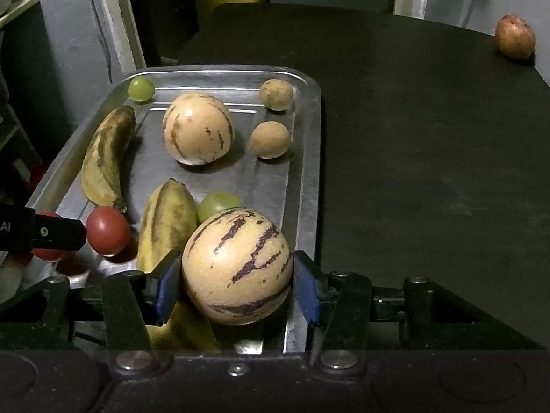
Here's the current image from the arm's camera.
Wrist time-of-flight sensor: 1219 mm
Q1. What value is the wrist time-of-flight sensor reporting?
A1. The wrist time-of-flight sensor is reporting 1219 mm.

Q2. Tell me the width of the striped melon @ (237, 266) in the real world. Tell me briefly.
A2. roughly 44 mm

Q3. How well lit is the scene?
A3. Rather dimly lit

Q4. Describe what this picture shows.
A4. A gripper is holding a cream fruit with purple stripes over a metal tray of assorted fruit on a dark table.

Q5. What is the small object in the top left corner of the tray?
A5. It is a small, round green fruit that looks like a grape.

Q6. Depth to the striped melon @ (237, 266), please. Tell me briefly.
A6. 124 mm, roughly.

